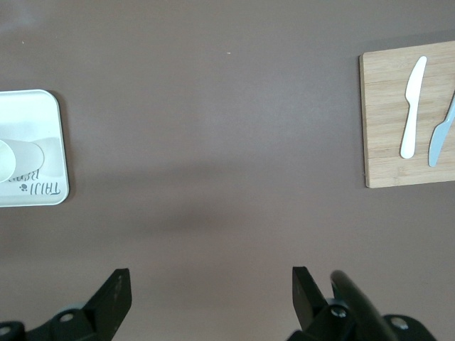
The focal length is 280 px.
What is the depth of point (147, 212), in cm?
53.7
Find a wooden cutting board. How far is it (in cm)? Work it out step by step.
Pixel: (384, 142)
Edges: (406, 47), (411, 184)
Apparent span = sqrt((411 - 406)**2 + (184 - 47)**2) = 137 px
True span ~ 23.8 cm
Distance from the camera = focal length * true span / apparent span = 280 * 23.8 / 137 = 48.6 cm
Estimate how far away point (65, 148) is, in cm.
52.8
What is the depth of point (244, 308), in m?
0.555
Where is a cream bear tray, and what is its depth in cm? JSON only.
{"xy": [35, 114], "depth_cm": 51.8}
